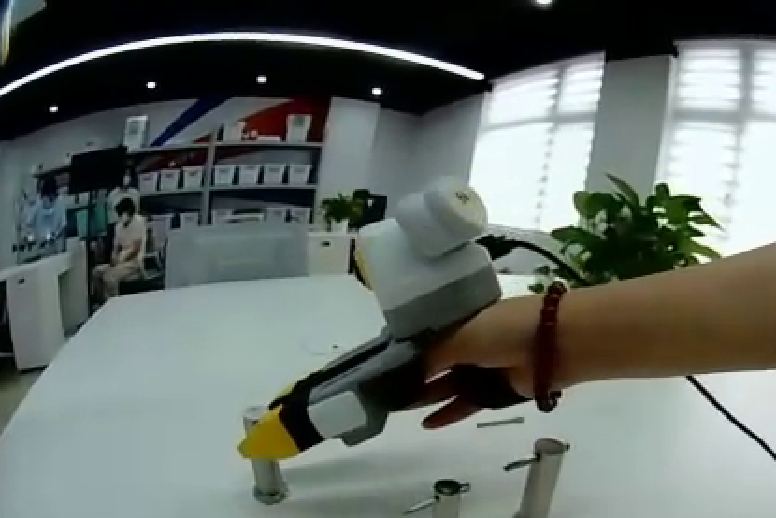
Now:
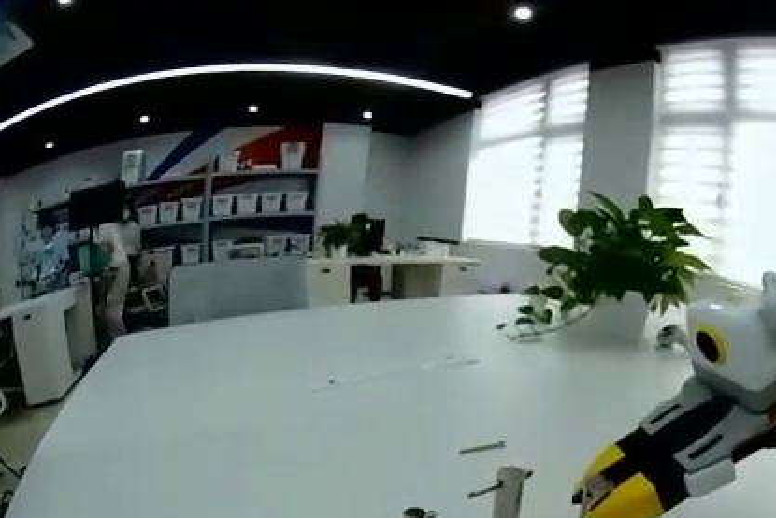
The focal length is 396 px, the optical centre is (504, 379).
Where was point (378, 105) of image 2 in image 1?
[389, 82]
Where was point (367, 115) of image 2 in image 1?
[376, 91]
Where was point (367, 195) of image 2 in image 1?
[371, 171]
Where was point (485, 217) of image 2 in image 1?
[488, 199]
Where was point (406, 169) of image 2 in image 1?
[412, 147]
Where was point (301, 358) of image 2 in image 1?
[303, 323]
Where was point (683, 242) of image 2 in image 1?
[698, 232]
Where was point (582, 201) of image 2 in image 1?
[594, 186]
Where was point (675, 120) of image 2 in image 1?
[689, 116]
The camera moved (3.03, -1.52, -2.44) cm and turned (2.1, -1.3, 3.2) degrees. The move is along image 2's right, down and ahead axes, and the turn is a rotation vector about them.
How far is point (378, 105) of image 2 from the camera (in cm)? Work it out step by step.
Match in image 1: (389, 82)
Lens distortion: too large to triangulate
Depth: about 437.5 cm
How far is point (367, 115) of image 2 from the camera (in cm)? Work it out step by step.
Match in image 1: (376, 91)
Lens distortion: too large to triangulate
Depth: about 438.1 cm
